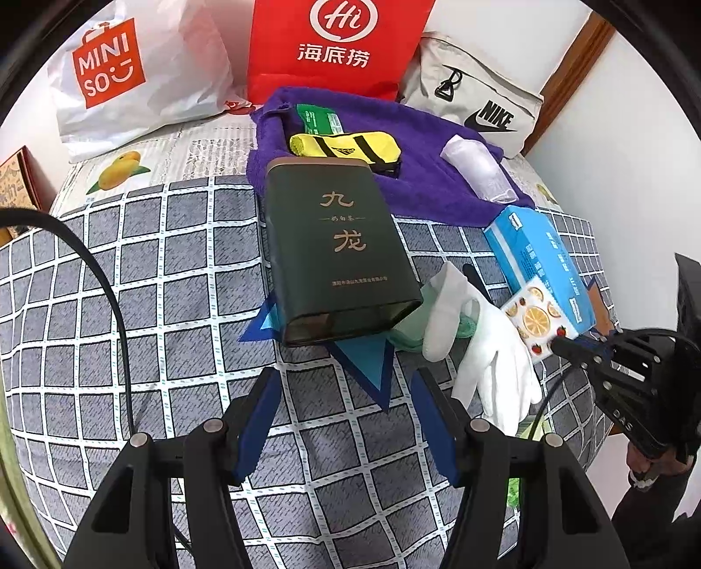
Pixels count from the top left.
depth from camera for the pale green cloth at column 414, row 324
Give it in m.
0.182 metres.

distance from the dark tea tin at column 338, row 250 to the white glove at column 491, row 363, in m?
0.130 metres.

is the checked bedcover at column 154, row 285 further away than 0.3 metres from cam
Nope.

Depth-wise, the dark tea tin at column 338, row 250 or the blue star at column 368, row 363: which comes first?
The dark tea tin.

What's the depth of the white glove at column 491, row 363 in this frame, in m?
0.167 metres.

